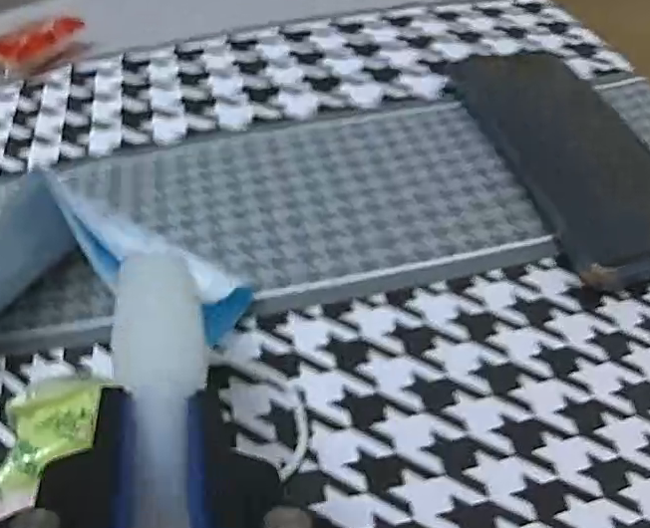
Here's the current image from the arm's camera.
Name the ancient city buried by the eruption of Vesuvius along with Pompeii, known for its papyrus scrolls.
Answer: Herculaneum
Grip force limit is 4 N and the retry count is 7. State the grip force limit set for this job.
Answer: 4 N
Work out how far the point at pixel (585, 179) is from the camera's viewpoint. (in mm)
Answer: 253 mm
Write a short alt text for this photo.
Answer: Gripper above items on a patterned cloth
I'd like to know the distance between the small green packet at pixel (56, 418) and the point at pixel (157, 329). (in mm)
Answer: 61 mm
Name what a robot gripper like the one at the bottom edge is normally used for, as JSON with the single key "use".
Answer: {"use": "grasping and moving objects"}
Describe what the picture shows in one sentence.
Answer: A gripper reaches over a black-and-white houndstooth surface holding a grey-edged translucent panel, a folded blue item, a long dark object, and small green and red packets.
